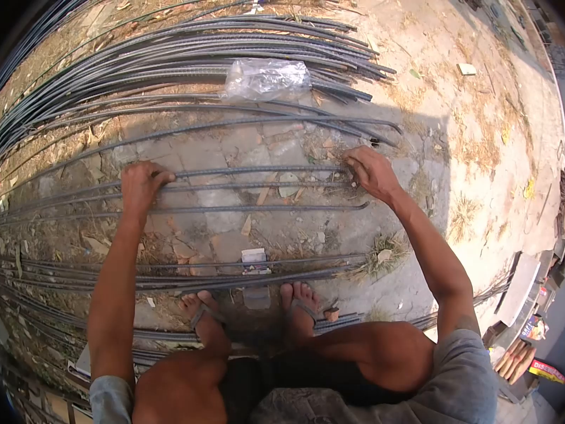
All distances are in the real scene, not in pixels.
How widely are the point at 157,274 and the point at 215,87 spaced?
1.650ft

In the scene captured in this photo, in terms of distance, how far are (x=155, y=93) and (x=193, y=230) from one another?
36.4cm

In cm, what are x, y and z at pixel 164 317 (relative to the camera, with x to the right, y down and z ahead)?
(-36.4, 31.5, 53.2)

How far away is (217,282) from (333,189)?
369 millimetres

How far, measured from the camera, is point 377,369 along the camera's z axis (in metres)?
0.201

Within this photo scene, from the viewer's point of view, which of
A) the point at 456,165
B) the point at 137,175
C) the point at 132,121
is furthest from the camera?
the point at 456,165

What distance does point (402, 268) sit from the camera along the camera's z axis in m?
0.638

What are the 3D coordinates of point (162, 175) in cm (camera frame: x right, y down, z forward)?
(-26.6, -8.3, 42.3)

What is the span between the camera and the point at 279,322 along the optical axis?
0.558m

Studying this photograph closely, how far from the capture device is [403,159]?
1.752 feet

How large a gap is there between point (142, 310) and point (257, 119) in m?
0.617

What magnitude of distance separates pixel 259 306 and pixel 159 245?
0.317 metres

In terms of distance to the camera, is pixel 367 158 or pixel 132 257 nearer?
pixel 132 257

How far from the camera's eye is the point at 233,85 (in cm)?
38.1

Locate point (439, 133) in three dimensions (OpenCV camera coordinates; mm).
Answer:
(516, -272, 547)

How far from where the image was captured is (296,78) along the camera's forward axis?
39.5cm

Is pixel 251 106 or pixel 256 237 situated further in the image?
pixel 256 237

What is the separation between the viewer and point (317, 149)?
1.648ft

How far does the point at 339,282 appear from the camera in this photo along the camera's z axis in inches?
23.84

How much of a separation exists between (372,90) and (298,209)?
1.293 feet

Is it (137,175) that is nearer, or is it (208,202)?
(137,175)

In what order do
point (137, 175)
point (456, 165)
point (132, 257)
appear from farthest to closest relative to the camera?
1. point (456, 165)
2. point (137, 175)
3. point (132, 257)

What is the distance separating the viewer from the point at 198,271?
0.509 meters
